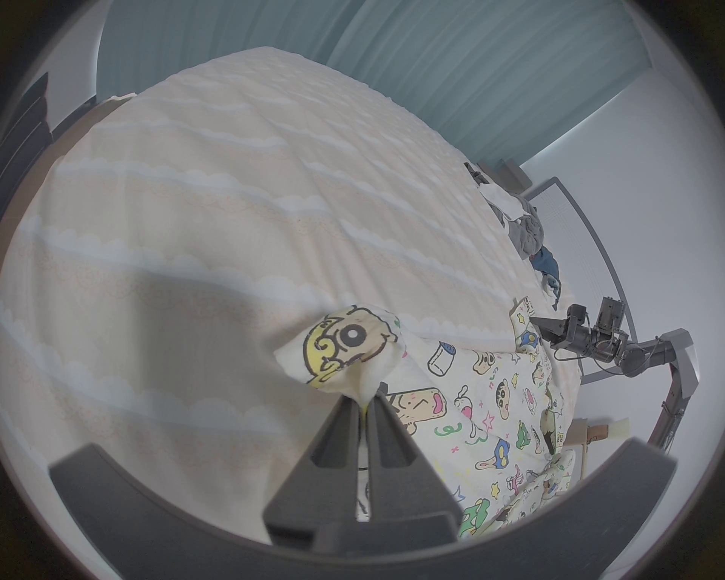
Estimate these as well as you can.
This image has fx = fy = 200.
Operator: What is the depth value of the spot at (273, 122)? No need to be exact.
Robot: In camera coordinates, the spot at (273, 122) has a depth of 18 centimeters.
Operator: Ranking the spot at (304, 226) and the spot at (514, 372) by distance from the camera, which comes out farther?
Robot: Of the spot at (304, 226) and the spot at (514, 372), the one sitting further away is the spot at (514, 372).
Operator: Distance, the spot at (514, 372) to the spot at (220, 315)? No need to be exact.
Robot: The straight-line distance between the spot at (514, 372) and the spot at (220, 315) is 33 centimeters.
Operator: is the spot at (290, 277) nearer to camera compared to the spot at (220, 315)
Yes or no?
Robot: No
